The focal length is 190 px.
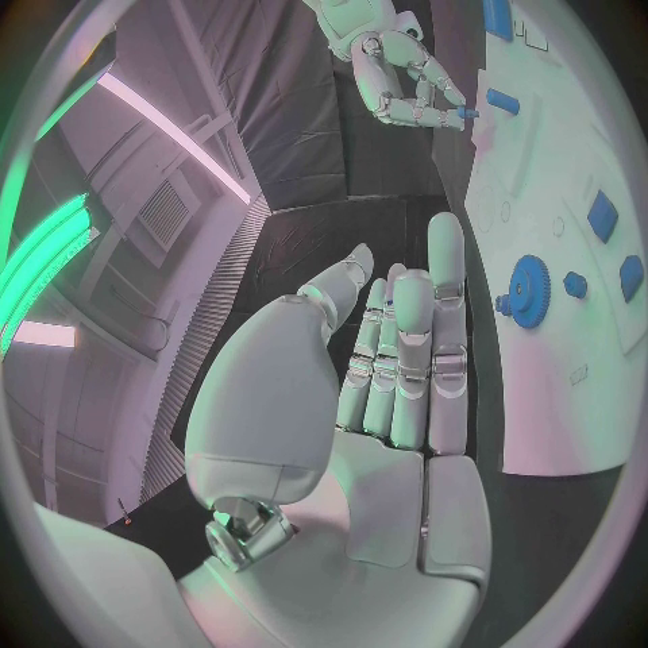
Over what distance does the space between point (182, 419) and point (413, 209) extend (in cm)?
194.4

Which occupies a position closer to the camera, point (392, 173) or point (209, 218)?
point (392, 173)

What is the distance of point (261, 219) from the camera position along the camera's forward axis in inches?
65.10

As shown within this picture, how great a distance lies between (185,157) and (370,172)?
150.9cm

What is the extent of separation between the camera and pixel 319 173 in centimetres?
123.5

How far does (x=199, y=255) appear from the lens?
146.0cm

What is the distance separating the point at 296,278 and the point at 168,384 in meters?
1.20

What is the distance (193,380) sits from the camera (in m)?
1.04

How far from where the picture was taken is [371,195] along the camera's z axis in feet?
4.32

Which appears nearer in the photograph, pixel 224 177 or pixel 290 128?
pixel 290 128

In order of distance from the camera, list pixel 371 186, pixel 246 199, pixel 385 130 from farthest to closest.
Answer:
pixel 246 199
pixel 371 186
pixel 385 130

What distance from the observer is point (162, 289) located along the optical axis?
3.998 ft

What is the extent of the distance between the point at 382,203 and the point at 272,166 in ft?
2.97

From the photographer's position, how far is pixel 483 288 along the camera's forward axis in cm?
25.0

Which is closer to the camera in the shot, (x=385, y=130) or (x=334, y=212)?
(x=385, y=130)

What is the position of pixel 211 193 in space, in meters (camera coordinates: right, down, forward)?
(-1.249, -1.134, 1.557)

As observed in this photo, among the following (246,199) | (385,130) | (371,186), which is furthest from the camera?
(246,199)

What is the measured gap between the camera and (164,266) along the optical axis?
48.40 inches

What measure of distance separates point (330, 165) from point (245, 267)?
92.8 cm

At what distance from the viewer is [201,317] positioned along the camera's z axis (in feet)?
4.26

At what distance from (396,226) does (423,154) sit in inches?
18.26

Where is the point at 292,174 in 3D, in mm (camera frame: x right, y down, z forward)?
(-283, -963, 1272)

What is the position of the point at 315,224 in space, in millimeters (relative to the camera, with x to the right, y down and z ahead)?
(-99, -631, 1360)
